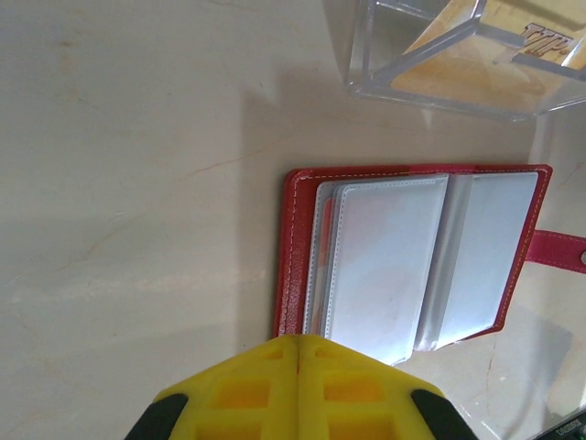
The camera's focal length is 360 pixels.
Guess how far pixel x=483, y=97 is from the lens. Seen from the camera, pixel x=483, y=97 lies at a depth of 0.159 metres.
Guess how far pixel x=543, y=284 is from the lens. Seen from the camera, pixel x=543, y=284 lies at a depth of 0.249 metres.
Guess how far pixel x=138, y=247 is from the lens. Seen from the camera, pixel x=138, y=247 lies at a depth of 0.112 metres.
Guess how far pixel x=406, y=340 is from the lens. Seen from the camera, pixel x=406, y=340 lies at a depth of 0.177 metres.
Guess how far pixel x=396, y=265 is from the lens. Seen from the camera, pixel x=396, y=265 lies at a depth of 0.156 metres.
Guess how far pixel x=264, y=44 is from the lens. Seen from the camera, pixel x=264, y=44 lies at a depth of 0.109 metres.
